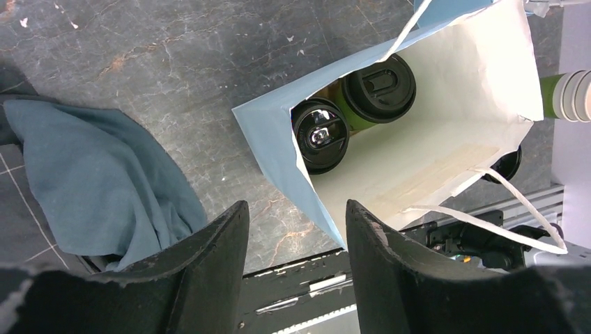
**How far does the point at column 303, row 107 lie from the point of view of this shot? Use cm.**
Estimated at 32.3 cm.

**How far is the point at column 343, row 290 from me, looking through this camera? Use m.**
I'd estimate 0.548 m.

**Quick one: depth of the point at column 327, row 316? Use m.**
The point at column 327, row 316 sits about 0.547 m away.

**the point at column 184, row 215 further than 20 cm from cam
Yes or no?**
yes

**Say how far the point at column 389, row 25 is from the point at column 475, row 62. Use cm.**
24.6 cm or so.

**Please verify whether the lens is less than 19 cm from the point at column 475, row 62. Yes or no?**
no

